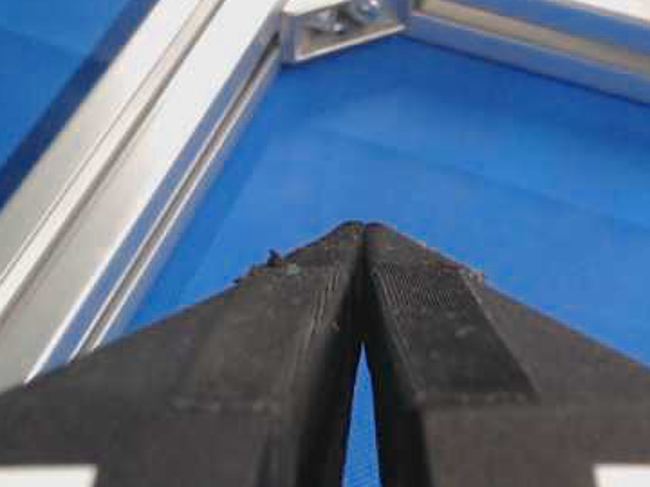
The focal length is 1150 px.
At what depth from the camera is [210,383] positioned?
8.5 cm

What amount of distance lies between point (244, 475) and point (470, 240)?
223 millimetres

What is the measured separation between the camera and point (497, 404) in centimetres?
7.7

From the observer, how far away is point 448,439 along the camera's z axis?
7.2 centimetres

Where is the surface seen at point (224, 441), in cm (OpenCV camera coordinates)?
(-0.6, 1.2, 7.3)

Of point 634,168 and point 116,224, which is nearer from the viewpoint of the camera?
point 116,224

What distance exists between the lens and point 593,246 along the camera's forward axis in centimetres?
29.0

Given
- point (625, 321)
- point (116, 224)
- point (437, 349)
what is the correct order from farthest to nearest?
point (625, 321), point (116, 224), point (437, 349)

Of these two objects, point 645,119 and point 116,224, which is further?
point 645,119

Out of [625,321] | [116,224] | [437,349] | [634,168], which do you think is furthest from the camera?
[634,168]

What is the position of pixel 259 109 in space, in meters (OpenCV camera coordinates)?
(-0.018, -0.037, 0.314)

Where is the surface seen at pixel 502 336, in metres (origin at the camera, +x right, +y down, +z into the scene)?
(0.015, 0.008, 0.096)

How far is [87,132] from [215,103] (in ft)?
0.106

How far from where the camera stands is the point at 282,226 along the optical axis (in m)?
0.288

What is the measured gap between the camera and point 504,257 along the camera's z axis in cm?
28.6

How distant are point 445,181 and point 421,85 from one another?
0.121 feet

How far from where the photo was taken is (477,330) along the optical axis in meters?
0.098

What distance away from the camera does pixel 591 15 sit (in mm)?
309

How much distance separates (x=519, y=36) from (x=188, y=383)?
0.256 m

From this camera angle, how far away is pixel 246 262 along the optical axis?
280 millimetres

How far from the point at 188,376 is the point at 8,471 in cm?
1.9
